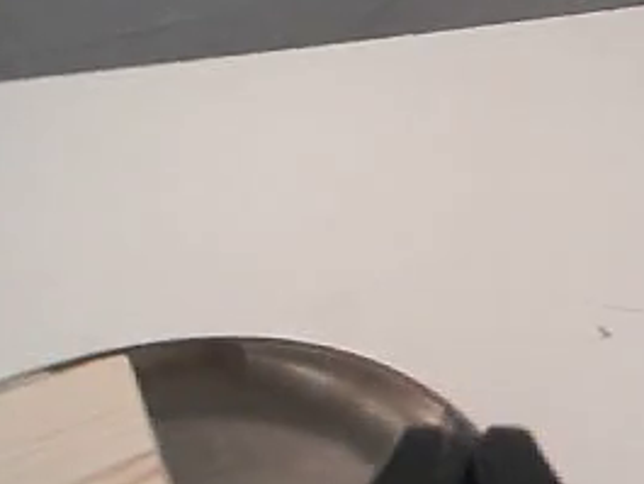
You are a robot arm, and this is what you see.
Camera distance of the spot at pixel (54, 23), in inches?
Approx. 48.1 in.
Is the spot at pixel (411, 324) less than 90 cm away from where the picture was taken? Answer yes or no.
Yes.
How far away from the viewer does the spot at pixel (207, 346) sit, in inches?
Approx. 17.0 in.
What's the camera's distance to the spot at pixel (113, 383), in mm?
Approx. 325 mm.
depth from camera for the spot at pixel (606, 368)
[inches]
Approx. 16.1 in.
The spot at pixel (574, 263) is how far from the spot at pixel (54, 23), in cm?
Approx. 86.8 cm.
